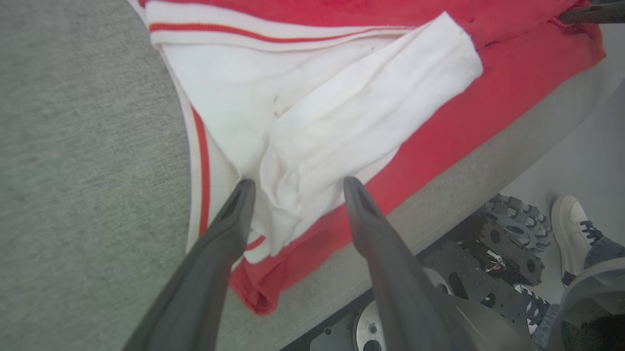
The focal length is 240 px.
Need depth of the point at [398, 184] from the camera. Answer in a sentence.
Looking through the camera, the point at [398, 184] is about 15.6 centimeters away.
What's the range from the camera to the point at [332, 15]? Answer in a sentence.
The z-distance from the camera to the point at [332, 15] is 13.8 centimeters.
I'm wondering how far the point at [234, 333] is from the point at [57, 71]. Answer in a sentence.
Taking depth into account, the point at [57, 71] and the point at [234, 333] are 14.9 centimeters apart.
please estimate depth for the point at [80, 17]
Answer in a sentence.
The point at [80, 17] has a depth from the camera of 10.6 centimeters.
dist the point at [398, 184] to the point at [332, 15]? Answer in a sentence.
The segment joining the point at [398, 184] and the point at [332, 15] has a length of 11.0 centimeters.
